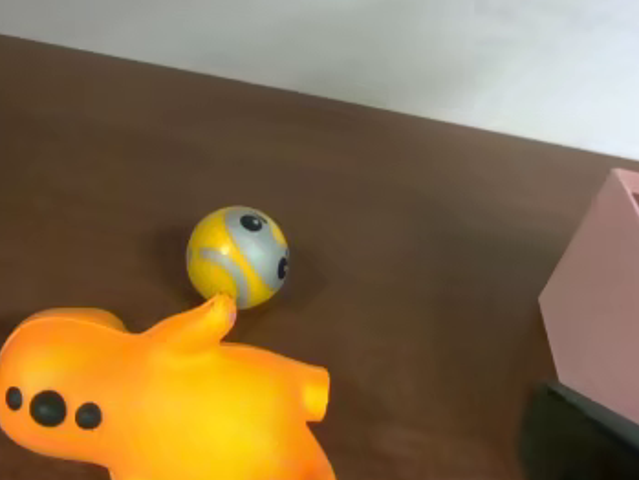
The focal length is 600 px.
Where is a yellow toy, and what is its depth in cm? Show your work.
Position in the image: (180, 407)
Endpoints: (4, 430), (325, 403)
Span in pixels = √((325 − 4)² + (430 − 403)²) = 322 px
Physical span ≈ 12.4 cm
Distance = focal length × physical span / span in pixels = 600 × 12.4 / 322 = 23.1 cm
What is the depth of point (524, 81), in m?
0.572
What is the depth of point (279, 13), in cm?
58.2
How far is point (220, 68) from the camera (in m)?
0.624
